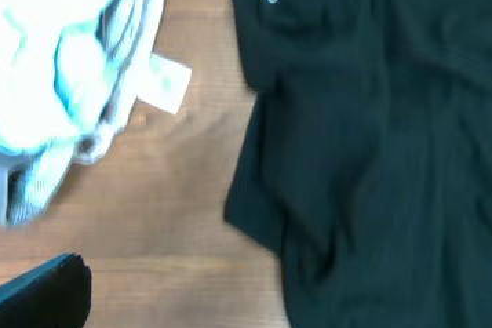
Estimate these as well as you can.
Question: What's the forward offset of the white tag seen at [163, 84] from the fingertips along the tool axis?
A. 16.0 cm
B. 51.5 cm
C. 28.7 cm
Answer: C

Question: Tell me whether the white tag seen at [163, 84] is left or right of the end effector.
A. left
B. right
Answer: A

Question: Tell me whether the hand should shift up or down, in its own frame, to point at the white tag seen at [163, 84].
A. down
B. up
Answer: A

